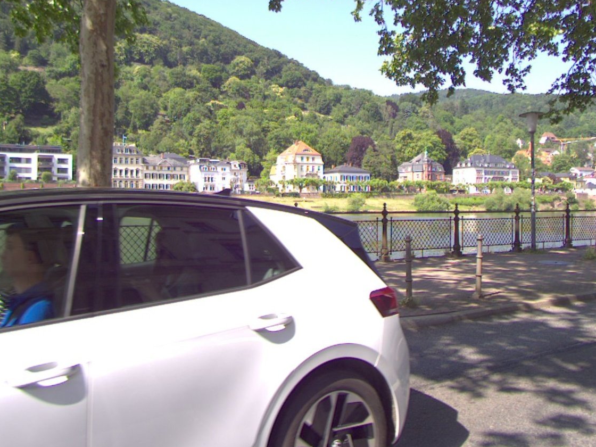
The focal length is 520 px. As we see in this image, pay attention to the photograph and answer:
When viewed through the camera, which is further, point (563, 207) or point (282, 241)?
point (563, 207)

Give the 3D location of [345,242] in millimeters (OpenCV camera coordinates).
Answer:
(242, 93, 2821)

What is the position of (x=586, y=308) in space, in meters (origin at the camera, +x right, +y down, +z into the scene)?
(3.84, 1.09, 7.47)

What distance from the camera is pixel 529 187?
48.9 ft

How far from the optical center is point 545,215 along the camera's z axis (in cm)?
1624

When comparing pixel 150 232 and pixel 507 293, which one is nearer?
pixel 150 232

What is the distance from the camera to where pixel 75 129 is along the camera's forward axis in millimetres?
6438

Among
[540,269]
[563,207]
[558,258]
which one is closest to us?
[540,269]

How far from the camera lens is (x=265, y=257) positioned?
3.29 meters

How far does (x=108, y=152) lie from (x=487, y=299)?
549 centimetres

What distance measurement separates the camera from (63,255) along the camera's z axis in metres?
2.90

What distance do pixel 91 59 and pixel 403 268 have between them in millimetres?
5202

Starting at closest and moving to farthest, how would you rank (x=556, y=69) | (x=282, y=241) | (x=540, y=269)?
(x=282, y=241) → (x=540, y=269) → (x=556, y=69)

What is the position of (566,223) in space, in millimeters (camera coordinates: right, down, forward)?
(8223, -42, 16934)

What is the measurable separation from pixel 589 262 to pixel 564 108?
31.7 feet

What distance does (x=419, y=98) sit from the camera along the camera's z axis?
53.2ft

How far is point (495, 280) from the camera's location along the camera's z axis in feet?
30.2

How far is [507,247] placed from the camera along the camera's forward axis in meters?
15.2

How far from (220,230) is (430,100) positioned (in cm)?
1430

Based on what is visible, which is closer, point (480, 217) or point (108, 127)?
point (108, 127)

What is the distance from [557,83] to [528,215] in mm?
6176

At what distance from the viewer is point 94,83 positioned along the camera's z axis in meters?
6.40

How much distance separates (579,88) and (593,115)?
5808 millimetres
